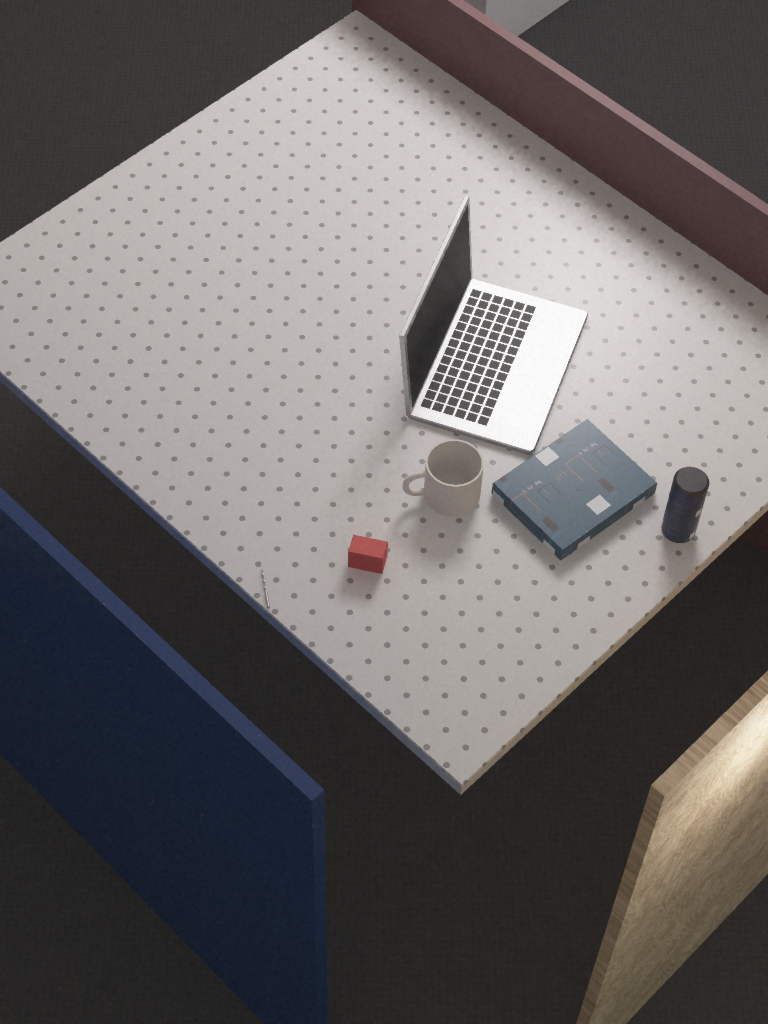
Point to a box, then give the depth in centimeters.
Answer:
(574,489), 284.8 centimeters

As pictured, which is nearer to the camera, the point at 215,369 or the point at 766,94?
the point at 215,369

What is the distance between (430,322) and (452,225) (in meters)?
0.157

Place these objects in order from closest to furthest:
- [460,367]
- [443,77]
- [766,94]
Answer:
[460,367]
[443,77]
[766,94]

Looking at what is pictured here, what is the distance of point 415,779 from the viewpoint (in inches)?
129.91

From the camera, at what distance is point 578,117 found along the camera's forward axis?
3.203 meters

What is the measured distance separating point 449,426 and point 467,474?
91mm

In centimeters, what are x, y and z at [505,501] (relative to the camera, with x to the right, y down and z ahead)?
(18.6, -1.6, 285.1)

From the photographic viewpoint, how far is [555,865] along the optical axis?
10.540ft

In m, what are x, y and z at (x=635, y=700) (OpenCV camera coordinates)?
(0.460, 0.345, 3.398)

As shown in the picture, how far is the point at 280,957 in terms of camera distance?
269.7cm

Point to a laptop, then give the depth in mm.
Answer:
[483, 351], 3019 mm

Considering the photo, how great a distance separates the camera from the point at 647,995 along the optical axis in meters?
3.039

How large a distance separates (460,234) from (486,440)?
33.4 cm

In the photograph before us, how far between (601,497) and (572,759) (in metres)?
0.674

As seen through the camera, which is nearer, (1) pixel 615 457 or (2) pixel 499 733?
(2) pixel 499 733

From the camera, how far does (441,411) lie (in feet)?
9.676

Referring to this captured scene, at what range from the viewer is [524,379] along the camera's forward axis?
2990 mm

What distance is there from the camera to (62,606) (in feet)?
7.960
